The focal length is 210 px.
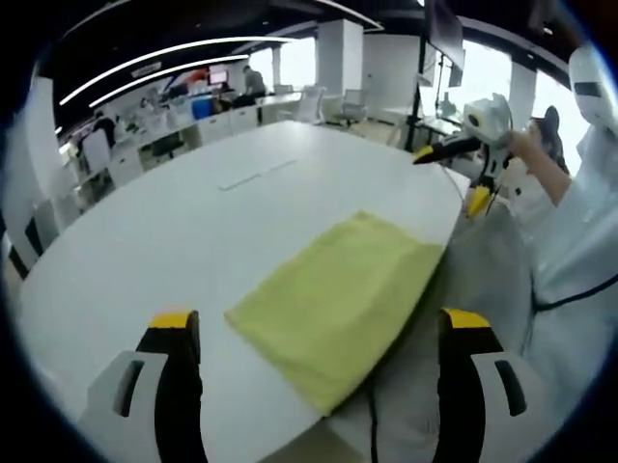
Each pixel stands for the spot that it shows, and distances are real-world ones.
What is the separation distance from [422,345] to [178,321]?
1.001ft

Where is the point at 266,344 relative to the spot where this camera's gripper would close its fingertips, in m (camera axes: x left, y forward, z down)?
(0.068, 0.120, 0.111)

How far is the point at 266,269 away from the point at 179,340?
290 mm

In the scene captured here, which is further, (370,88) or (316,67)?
(370,88)

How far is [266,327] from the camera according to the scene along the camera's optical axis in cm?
26.4

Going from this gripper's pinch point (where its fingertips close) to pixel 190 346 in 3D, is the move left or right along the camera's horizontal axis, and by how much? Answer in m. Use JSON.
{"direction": "left", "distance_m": 0.055}

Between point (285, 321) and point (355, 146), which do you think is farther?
point (355, 146)

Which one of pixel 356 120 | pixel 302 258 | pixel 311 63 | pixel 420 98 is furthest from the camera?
pixel 311 63

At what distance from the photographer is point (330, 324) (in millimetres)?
264

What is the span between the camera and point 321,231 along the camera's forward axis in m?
0.429

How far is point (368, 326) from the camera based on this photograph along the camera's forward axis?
0.845 ft

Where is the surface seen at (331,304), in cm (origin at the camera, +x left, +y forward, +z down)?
(-2.2, 29.2, 11.5)

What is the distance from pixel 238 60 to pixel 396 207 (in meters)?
6.339

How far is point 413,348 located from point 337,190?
0.432m

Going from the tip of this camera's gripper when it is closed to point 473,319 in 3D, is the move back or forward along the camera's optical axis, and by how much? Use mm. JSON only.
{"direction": "back", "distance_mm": 52}

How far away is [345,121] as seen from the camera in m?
3.635

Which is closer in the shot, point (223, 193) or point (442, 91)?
point (223, 193)

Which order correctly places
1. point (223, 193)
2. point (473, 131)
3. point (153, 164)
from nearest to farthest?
point (473, 131) → point (223, 193) → point (153, 164)

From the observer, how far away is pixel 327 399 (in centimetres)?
18.0

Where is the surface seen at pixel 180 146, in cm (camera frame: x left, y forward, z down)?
(208.2, 242.3, -123.9)

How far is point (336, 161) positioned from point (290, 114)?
72.82 inches

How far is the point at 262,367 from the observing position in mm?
221

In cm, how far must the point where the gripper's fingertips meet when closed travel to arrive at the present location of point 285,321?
17.6

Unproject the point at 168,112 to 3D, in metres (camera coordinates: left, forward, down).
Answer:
(1.664, 1.563, -1.291)

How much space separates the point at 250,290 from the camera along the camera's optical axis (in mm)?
318

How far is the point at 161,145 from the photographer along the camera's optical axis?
224.2cm

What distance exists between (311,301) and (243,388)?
16.8 cm
